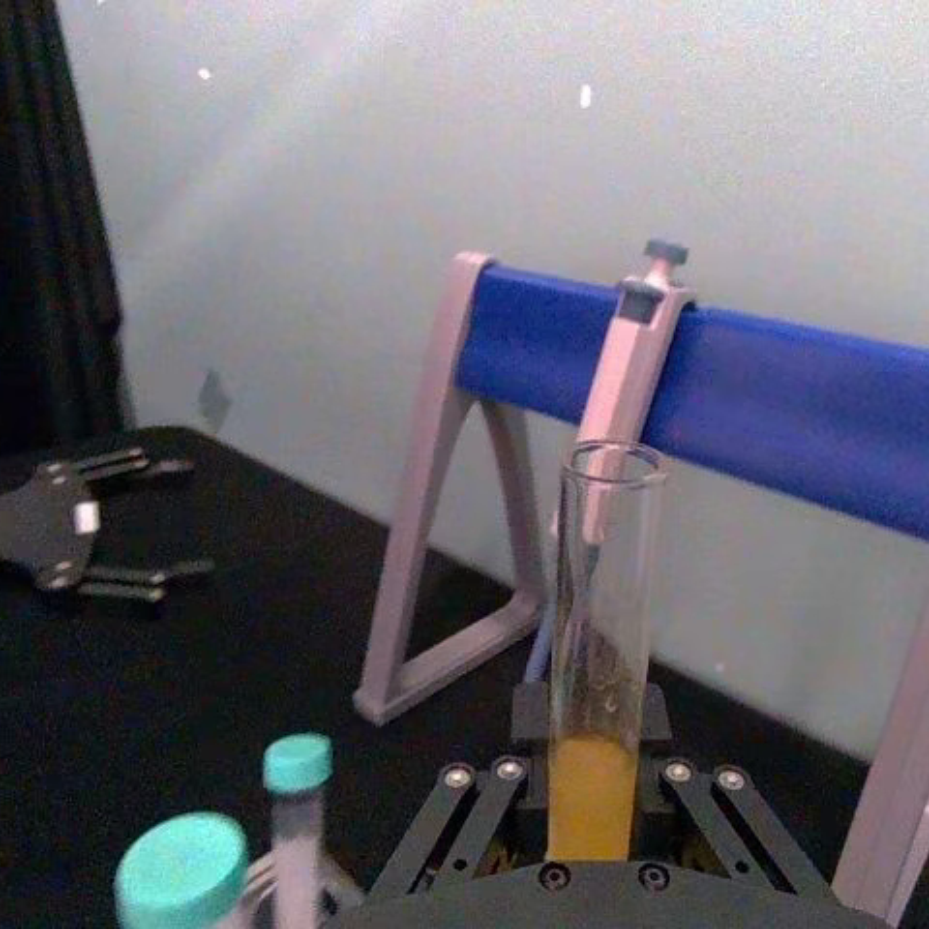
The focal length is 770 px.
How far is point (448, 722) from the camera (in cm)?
46.0
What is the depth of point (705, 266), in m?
0.442
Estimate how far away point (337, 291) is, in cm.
66.4
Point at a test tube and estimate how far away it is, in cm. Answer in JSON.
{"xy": [180, 871], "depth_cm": 21.7}
